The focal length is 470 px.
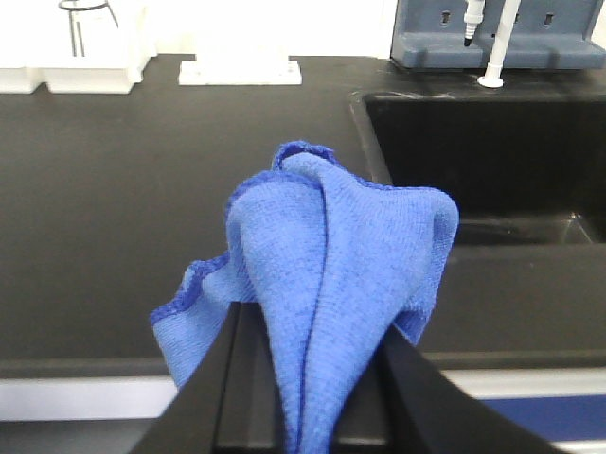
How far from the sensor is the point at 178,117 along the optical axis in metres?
0.74

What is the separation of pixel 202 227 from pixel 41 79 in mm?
506

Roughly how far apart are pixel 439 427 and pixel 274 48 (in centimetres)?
84.0

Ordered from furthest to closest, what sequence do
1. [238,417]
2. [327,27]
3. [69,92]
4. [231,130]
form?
[327,27] → [69,92] → [231,130] → [238,417]

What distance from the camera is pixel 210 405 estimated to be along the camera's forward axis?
0.260 feet

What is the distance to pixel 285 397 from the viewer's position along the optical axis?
8.6 cm

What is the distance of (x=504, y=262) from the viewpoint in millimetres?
489

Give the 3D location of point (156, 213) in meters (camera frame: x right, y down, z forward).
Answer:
(-0.166, 0.002, 0.539)

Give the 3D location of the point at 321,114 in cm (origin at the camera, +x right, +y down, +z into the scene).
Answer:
(3.1, -15.7, 76.0)

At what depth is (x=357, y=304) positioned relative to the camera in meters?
0.10

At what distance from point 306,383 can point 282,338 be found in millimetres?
12

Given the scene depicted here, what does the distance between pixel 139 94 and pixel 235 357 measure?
0.79m

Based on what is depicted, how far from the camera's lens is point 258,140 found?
26.97 inches

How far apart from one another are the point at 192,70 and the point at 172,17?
0.481 ft

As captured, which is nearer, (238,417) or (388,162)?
(238,417)

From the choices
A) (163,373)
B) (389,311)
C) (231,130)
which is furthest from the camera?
(231,130)

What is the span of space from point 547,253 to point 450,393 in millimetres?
484

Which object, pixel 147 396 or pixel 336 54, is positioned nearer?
pixel 147 396

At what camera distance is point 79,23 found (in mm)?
771

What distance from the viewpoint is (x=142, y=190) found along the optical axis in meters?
0.57

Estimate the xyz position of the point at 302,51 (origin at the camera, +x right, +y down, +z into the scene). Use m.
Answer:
(0.000, -0.335, 0.982)

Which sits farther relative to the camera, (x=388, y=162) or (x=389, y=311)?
(x=388, y=162)

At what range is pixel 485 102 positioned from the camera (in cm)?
83.5
